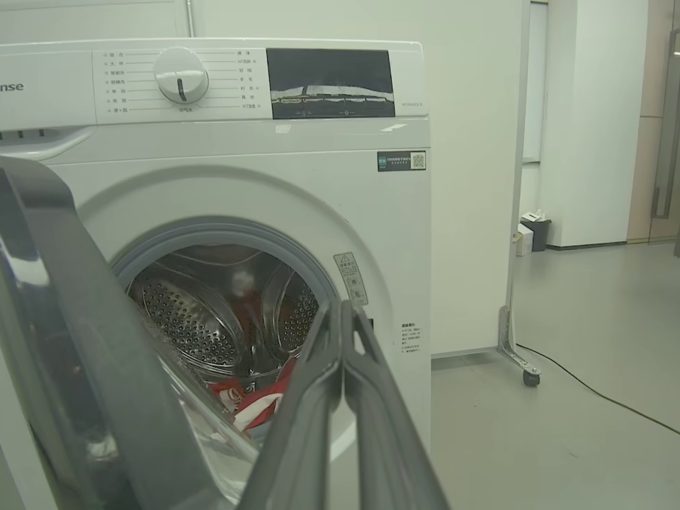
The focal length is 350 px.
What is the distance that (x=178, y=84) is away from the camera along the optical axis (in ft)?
1.10

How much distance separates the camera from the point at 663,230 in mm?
2756

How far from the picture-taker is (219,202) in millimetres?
398

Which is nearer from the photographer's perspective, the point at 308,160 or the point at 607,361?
the point at 308,160

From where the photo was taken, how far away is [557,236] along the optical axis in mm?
2757

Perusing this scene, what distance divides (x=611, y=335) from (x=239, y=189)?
1.68 m

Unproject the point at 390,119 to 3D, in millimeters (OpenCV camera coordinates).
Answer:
(59, -158, 410)

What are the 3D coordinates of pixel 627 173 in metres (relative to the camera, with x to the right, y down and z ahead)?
(2.231, -0.636, 2.668)

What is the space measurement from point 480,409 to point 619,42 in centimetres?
294.6

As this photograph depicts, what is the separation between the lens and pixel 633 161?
265.7 centimetres

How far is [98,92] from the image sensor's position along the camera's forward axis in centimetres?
33.4

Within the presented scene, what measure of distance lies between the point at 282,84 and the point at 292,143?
0.06 m

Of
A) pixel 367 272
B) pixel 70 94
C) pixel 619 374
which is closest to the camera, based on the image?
pixel 70 94

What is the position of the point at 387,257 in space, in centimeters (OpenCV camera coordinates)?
(6.2, 0.3, 45.2)

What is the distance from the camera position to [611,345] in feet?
4.41

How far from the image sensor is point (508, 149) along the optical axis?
3.511 ft

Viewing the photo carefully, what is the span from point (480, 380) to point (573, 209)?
215.0 centimetres

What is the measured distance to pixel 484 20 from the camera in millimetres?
979

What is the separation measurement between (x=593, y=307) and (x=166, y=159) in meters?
2.04

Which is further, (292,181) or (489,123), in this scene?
(489,123)

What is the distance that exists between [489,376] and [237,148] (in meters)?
1.20

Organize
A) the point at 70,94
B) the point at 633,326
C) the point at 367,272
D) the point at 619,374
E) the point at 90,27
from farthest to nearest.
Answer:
the point at 633,326 > the point at 619,374 > the point at 90,27 > the point at 367,272 > the point at 70,94
